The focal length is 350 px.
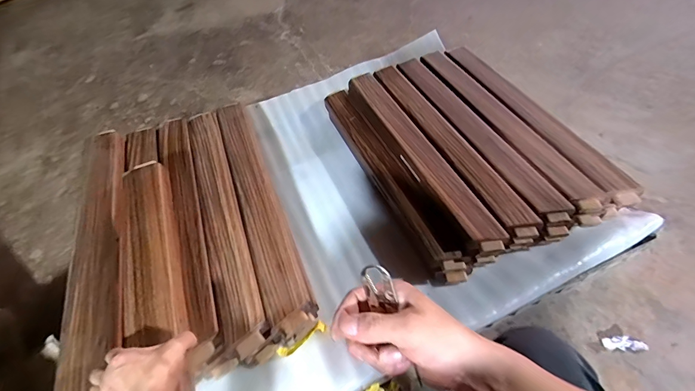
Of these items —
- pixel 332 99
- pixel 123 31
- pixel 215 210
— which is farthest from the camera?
pixel 123 31

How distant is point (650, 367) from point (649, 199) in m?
0.555

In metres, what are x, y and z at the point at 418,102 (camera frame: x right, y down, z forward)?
(0.206, -0.268, 1.008)

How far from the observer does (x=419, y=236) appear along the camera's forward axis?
776 mm

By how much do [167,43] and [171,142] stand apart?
1.479 meters

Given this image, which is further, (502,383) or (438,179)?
(438,179)

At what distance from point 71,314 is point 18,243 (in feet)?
2.884

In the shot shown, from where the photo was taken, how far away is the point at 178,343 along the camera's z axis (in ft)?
1.542

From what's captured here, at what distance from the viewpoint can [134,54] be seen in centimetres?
200.7

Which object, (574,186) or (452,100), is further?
(452,100)

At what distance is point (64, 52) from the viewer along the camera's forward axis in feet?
6.623

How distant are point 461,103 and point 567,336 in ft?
2.158

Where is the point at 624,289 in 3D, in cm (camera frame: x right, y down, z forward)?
(72.4, 24.4, 91.4)

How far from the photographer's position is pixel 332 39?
6.450 ft

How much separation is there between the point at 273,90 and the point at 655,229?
149.6cm

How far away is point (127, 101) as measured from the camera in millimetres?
1667

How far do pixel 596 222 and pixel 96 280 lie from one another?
1.030 m

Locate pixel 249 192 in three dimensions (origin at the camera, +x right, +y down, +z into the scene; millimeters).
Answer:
(-219, -6, 785)

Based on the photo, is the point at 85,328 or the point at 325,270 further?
the point at 325,270

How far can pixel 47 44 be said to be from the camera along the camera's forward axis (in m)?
2.079

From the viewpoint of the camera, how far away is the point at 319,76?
1.703 meters

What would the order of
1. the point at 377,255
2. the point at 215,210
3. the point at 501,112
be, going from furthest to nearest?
the point at 501,112 > the point at 377,255 > the point at 215,210

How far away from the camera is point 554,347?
0.409 m
